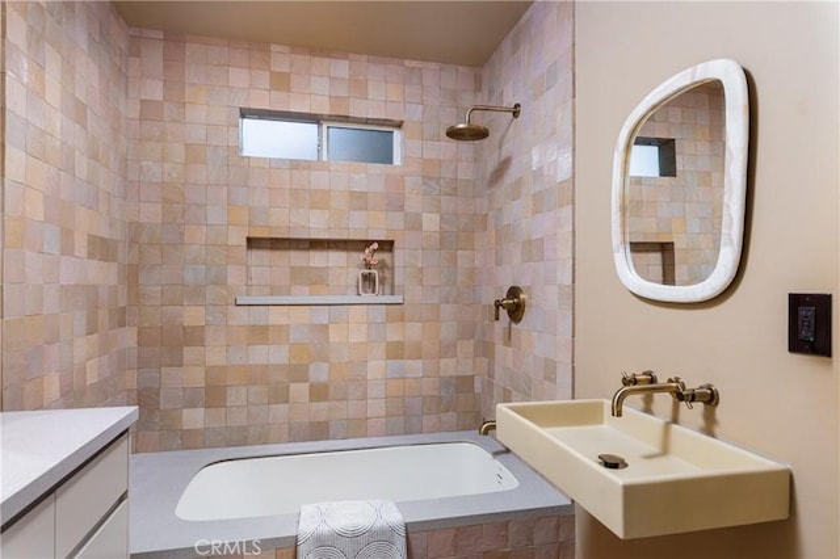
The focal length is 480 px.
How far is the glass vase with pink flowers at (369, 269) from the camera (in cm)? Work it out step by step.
Edges: (371, 243), (371, 296)
True size ≈ 29.9 cm
Apparent size = 296 - 243 = 53 px
Depth = focal length × true size / apparent size = 480 × 29.9 / 53 = 270.8 cm
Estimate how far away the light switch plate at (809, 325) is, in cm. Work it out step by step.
Edges: (809, 293), (809, 355)
True size ≈ 12.6 cm
Apparent size = 355 - 293 = 62 px
Depth = focal length × true size / apparent size = 480 × 12.6 / 62 = 97.5 cm
